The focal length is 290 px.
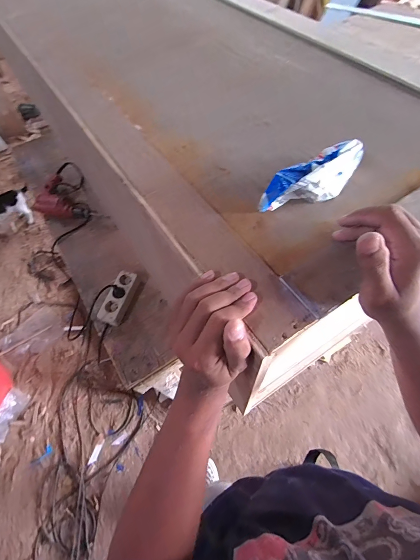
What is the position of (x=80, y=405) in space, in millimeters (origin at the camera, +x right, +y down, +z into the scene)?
(-673, 655, 1532)

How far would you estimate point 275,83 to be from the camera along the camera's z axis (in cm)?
54.5

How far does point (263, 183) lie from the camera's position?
16.16 inches

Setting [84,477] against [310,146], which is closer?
[310,146]

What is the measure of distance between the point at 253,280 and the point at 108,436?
1.48 m

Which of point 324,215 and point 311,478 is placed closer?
point 324,215

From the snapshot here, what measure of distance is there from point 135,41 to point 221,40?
208mm

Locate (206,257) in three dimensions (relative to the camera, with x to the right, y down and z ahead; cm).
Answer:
(-0.5, -2.7, 34.7)

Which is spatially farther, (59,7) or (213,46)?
(59,7)

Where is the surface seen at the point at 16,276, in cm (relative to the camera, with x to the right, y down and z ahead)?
(-131.7, -2.3, 200.3)

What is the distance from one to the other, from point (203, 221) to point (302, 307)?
16.4 cm

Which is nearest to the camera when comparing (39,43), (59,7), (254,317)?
(254,317)

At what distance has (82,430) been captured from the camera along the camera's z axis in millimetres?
1478

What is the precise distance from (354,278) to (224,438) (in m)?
1.36

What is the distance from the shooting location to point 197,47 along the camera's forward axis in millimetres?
641

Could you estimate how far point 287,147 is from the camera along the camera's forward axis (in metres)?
0.45

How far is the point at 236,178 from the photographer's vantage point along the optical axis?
1.380 ft

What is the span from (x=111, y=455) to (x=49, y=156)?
4.663 ft

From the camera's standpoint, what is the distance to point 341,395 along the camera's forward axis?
4.992 ft

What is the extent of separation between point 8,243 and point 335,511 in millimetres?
2439

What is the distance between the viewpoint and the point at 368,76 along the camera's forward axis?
502mm

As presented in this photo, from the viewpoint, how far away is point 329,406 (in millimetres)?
1499

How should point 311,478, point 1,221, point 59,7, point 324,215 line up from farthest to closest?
1. point 1,221
2. point 59,7
3. point 311,478
4. point 324,215
